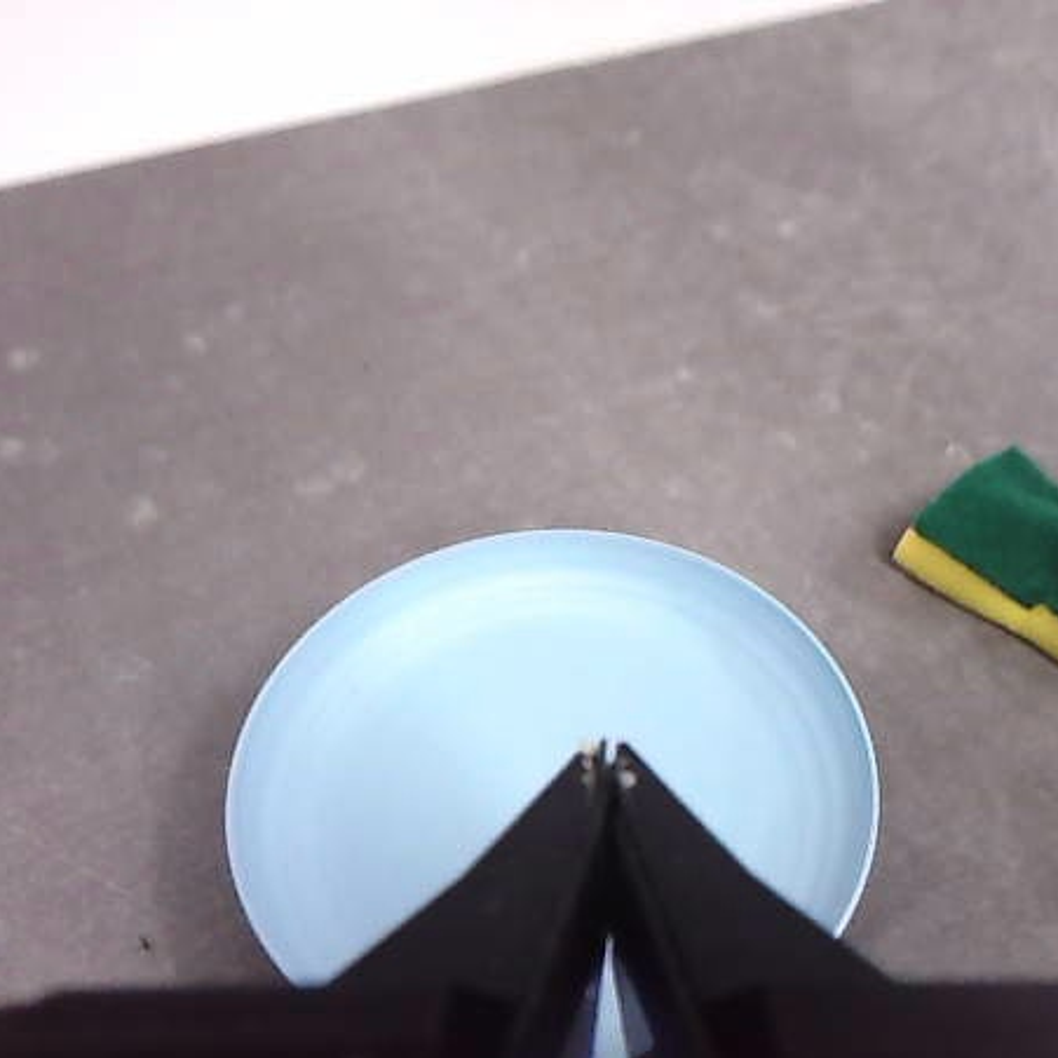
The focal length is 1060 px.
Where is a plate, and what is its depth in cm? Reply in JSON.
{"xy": [439, 693], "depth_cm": 37.6}
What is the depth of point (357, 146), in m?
0.705
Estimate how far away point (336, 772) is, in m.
0.353
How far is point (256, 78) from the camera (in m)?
0.690
